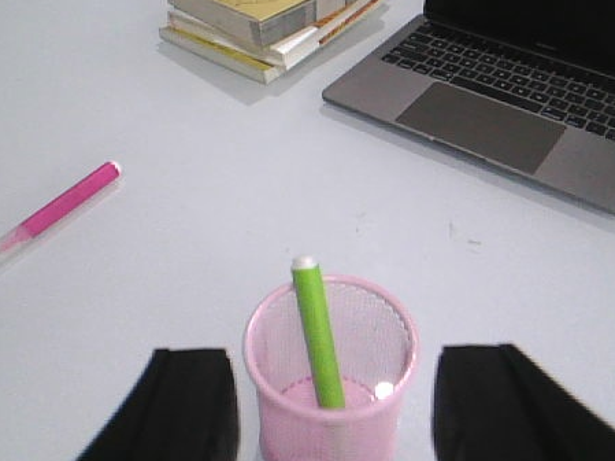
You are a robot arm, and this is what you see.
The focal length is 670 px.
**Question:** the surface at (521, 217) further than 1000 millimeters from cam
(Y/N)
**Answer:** N

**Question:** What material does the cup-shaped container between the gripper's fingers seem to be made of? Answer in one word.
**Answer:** Metal

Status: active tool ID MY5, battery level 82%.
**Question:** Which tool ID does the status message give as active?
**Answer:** The active tool ID is MY5.

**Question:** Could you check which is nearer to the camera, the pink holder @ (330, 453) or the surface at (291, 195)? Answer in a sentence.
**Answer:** Pretty sure it's the pink holder @ (330, 453).

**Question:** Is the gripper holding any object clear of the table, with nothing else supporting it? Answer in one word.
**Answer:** No

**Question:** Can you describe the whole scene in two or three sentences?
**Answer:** A pale tabletop holds a pink mesh cup with a green pen-like stick standing in it, between two dark, blurry gripper fingers. A pink and white pen-like item lies on the left. Part of an open grey laptop with black keys is at the top right, next to a small stack of books.

